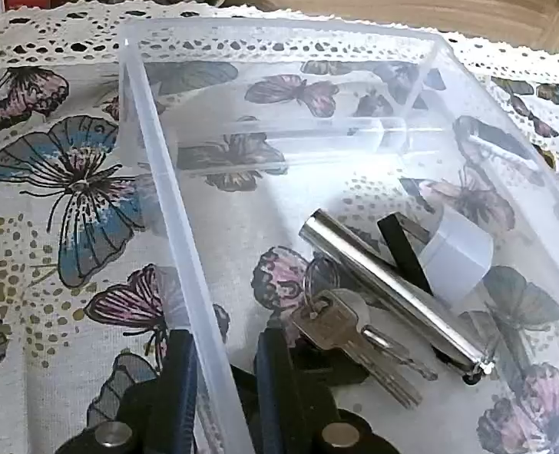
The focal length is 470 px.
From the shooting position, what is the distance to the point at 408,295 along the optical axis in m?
0.19

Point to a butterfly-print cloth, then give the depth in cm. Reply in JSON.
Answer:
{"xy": [47, 206], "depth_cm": 19.4}

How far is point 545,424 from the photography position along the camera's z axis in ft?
0.60

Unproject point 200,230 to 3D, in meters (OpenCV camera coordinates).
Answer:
(-0.035, 0.001, 0.205)

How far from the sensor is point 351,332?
0.18 m

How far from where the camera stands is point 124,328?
16.9 cm

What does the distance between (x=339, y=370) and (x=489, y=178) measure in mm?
114

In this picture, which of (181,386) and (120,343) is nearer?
(181,386)

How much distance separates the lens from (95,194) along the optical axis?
0.20m

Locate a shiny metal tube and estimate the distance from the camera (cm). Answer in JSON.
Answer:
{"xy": [392, 290], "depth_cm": 19.0}

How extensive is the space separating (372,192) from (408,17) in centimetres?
26.3

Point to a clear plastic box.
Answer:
[500,190]

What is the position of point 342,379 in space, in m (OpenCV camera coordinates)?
(0.025, 0.058, 0.175)

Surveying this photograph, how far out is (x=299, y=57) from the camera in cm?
20.4

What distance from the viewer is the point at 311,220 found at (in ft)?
0.66

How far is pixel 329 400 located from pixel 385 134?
20.0cm

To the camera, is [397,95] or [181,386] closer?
[181,386]

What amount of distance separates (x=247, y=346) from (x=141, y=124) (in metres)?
0.09

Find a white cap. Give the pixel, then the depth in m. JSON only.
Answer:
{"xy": [458, 260], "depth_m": 0.186}

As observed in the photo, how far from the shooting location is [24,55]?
8.45 inches
